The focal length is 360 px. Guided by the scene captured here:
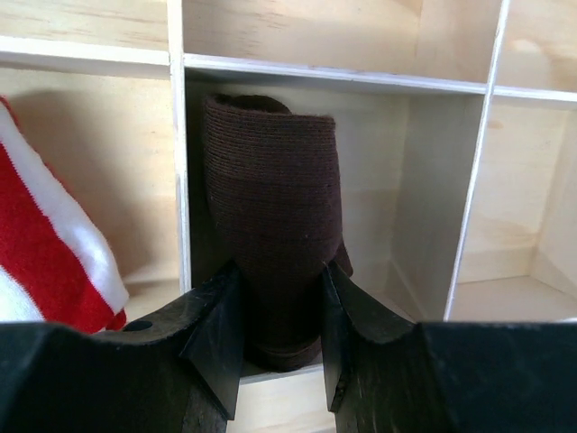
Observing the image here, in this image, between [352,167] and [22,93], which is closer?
[22,93]

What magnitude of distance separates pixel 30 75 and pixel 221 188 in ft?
0.267

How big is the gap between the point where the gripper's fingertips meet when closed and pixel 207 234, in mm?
35

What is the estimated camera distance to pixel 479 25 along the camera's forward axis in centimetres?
13.1

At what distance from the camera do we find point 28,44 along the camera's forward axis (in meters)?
0.085

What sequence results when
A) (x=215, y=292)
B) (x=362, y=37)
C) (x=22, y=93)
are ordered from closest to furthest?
1. (x=215, y=292)
2. (x=22, y=93)
3. (x=362, y=37)

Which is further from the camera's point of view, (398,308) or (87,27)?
(398,308)

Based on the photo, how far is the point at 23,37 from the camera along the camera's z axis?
0.120 metres

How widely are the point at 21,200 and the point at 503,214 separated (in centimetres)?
22.9

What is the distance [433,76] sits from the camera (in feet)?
0.508

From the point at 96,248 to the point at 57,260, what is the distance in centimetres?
1.3

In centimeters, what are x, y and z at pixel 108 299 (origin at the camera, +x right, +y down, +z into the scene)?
(-6.4, 2.9, 12.0)

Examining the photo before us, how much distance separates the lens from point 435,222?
6.23 inches

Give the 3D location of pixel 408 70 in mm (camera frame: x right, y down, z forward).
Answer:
(53, -68, 166)

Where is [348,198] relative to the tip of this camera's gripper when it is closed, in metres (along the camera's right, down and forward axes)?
(0.031, -0.027, 0.025)

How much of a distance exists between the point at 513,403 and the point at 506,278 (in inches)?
8.95

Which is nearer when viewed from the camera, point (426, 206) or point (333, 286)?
point (333, 286)

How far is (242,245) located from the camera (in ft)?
0.370

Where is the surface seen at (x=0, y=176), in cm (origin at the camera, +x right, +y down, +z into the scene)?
(-8.0, -1.0, 9.5)

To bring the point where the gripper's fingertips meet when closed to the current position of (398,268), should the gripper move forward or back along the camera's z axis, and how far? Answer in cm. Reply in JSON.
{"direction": "forward", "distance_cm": 3.7}

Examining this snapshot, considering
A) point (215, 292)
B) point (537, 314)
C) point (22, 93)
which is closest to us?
point (215, 292)

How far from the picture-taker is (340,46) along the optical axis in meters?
0.153

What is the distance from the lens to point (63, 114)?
0.128 meters

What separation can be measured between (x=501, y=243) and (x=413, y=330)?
0.213 meters

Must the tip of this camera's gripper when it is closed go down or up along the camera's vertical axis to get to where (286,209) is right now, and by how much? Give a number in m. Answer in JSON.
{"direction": "up", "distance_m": 0.020}

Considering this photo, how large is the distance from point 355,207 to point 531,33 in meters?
0.127

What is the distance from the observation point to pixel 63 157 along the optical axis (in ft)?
0.433
